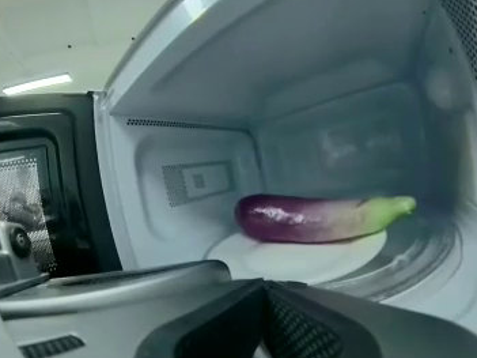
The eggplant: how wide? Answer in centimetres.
3.2 cm

